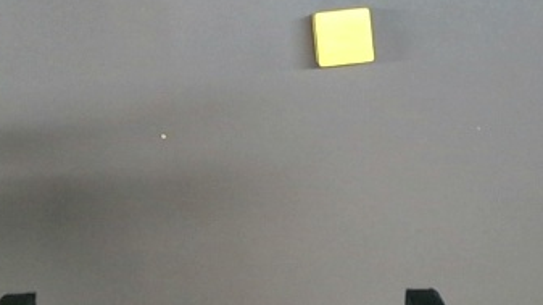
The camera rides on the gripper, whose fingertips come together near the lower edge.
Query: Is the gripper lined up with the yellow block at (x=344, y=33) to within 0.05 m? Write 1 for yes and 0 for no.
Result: 0
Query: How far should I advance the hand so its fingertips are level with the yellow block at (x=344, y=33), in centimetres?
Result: 41.7 cm forward.
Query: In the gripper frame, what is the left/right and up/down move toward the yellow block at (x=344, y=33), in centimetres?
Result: 8.8 cm right; 5.0 cm up.
